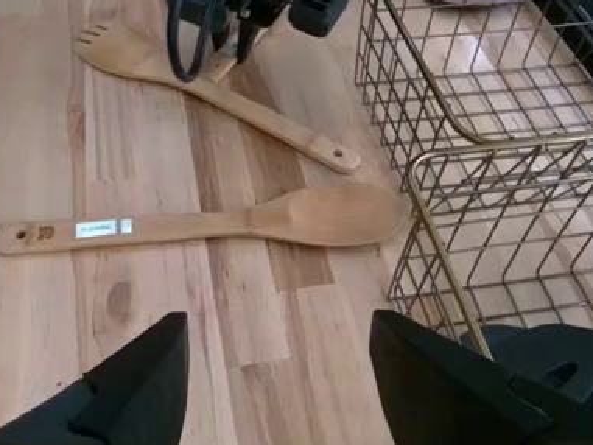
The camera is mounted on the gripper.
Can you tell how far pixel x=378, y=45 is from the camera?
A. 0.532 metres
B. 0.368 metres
A

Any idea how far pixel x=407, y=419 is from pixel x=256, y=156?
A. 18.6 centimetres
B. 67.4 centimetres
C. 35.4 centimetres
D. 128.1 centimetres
C

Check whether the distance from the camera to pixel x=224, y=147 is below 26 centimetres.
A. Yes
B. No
B

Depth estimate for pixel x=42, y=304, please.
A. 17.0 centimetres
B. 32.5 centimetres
B

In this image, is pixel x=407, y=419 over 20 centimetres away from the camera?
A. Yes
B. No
B

